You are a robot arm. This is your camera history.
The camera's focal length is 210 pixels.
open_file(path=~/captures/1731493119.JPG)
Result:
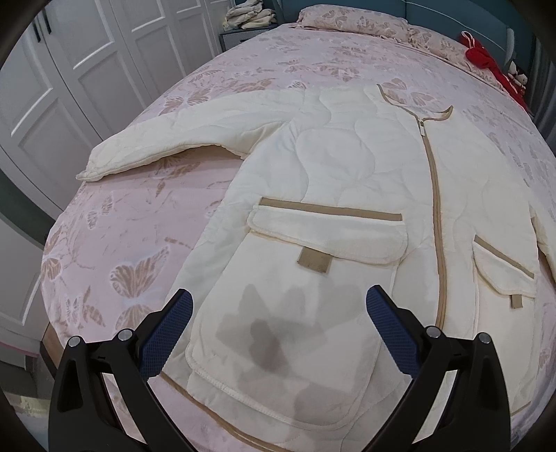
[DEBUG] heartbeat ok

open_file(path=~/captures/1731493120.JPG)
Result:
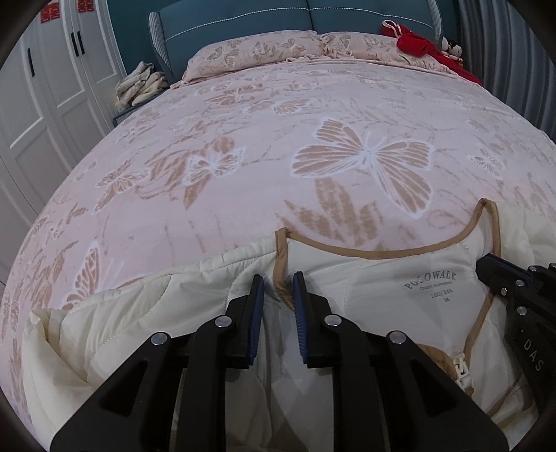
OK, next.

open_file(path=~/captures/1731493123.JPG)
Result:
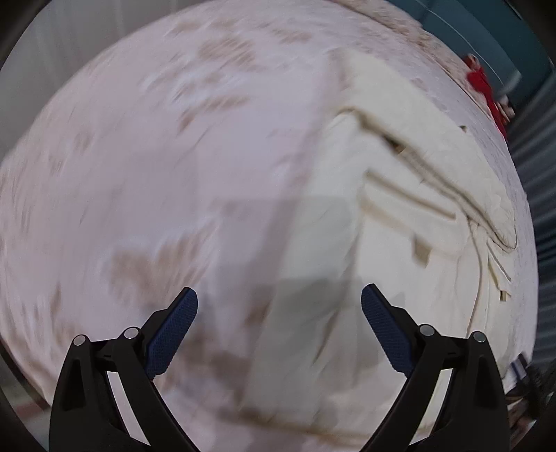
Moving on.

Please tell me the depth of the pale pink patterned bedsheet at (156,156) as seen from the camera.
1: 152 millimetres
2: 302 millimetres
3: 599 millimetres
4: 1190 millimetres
1
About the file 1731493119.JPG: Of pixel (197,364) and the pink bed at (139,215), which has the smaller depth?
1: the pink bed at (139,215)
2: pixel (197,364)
2
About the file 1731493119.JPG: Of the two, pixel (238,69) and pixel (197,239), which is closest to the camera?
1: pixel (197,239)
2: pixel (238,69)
1
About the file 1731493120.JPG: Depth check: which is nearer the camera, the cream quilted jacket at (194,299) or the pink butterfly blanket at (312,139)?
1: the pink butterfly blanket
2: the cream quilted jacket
2
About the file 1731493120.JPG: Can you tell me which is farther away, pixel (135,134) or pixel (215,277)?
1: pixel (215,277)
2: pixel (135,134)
2
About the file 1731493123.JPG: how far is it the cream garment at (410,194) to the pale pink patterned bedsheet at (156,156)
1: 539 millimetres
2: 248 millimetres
2
